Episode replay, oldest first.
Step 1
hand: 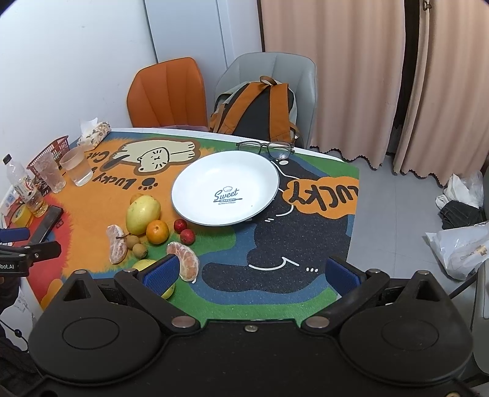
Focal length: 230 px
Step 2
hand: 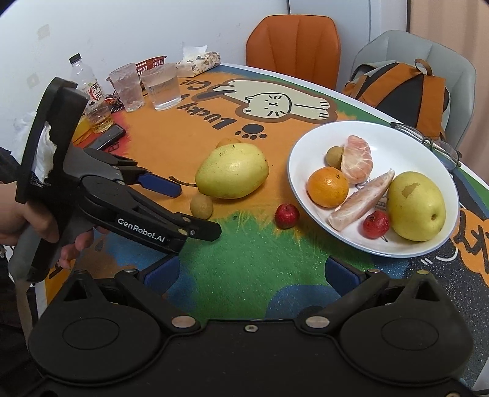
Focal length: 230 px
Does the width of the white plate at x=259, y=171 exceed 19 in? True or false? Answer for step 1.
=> false
